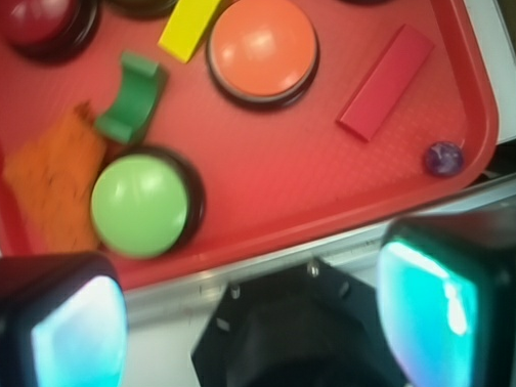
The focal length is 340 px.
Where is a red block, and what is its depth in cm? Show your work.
Position in the image: (406, 53)
Edges: (352, 131), (420, 33)
Apparent span = sqrt((420 - 352)**2 + (131 - 33)**2) = 119 px
Physical span ~ 9.3 cm
Distance = focal length * physical span / apparent span = 340 * 9.3 / 119 = 26.6 cm
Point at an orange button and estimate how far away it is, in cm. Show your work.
Position in the image: (263, 41)
Edges: (209, 48), (316, 48)
Apparent span = 316 - 209 = 107 px
Physical span ~ 7.5 cm
Distance = focal length * physical span / apparent span = 340 * 7.5 / 107 = 23.8 cm
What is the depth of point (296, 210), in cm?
26.7
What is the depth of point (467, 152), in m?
0.259
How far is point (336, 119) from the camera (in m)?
0.262
